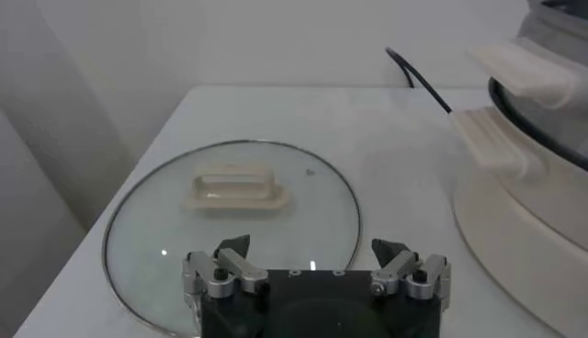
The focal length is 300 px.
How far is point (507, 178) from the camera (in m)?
0.217
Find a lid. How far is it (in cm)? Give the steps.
Location: (303, 230)
Edges: (109, 280), (342, 176)
Size in pixels = sqrt((342 - 109)**2 + (280 - 176)**2) = 255 px
Actual size ~ 27.2 cm
Distance from the camera = focal length * actual size / size in pixels = 300 * 27.2 / 255 = 32.0 cm
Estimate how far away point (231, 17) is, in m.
0.530
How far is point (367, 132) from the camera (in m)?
0.474
